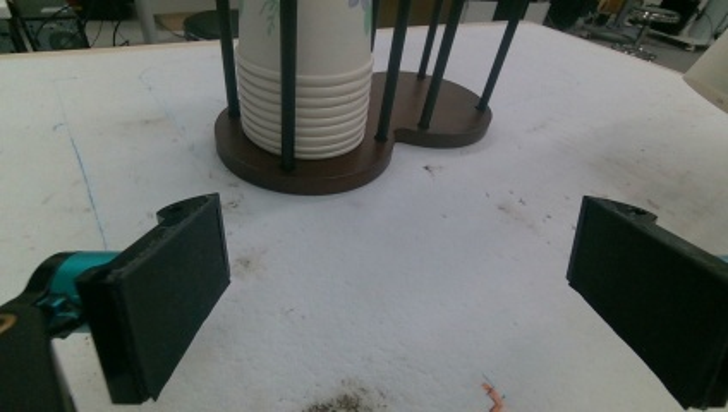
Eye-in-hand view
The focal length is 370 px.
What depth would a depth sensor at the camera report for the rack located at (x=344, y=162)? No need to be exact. Approximately 20 centimeters.
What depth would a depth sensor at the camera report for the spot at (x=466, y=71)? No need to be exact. Approximately 38 centimeters.
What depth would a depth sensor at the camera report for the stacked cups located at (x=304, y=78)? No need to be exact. Approximately 17 centimeters.
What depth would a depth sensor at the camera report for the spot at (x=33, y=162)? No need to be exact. Approximately 19 centimeters.
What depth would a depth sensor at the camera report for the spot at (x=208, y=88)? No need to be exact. Approximately 28 centimeters.
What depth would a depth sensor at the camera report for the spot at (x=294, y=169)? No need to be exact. Approximately 19 centimeters.
